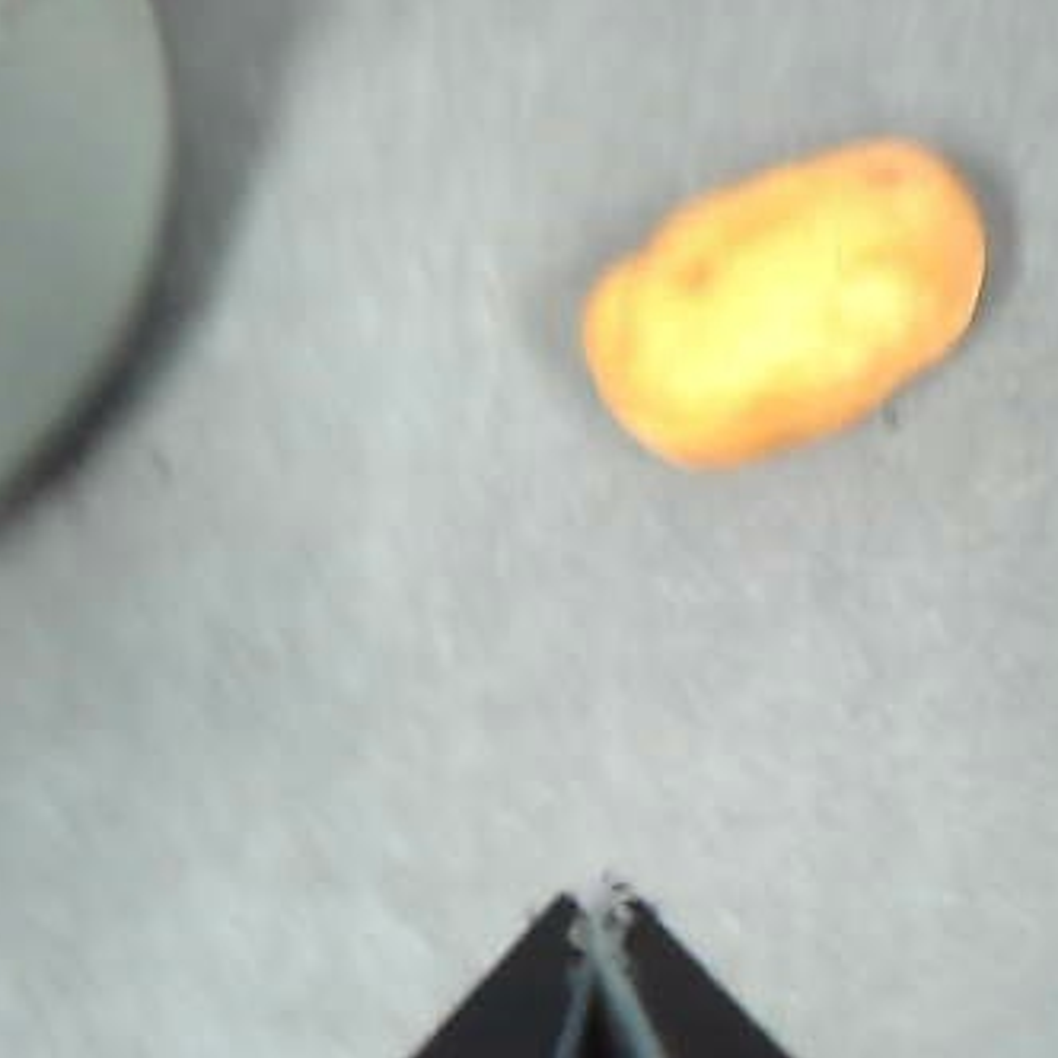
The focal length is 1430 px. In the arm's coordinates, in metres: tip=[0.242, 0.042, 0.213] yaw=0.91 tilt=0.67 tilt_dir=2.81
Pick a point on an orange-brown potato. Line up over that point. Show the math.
Orange-brown potato: at (801, 288)
Where the gripper would land: (824, 986)
Gap right in the picture: about 0.004 m
Gap up in the picture: about 0.145 m
Picture right, in the arm's axes = (cos(yaw), sin(yaw)) = (cos(0.91), sin(0.91)) = (0.614, 0.790)
Picture up, in the arm's axes = (-sin(yaw), cos(yaw)) = (-0.790, 0.614)
Move = gap right * picture right + gap up * picture up = 0.004 * (0.614, 0.790) + 0.145 * (-0.790, 0.614) = (-0.112, 0.092) m
Goal = tip + move = (0.242, 0.042) + (-0.112, 0.092) = (0.130, 0.134) m
Length of the move = sqrt((-0.112)^2 + 0.092^2) = 0.145 m
Already lined up (within 0.02 m)? 0.145 >= 0.02, so no
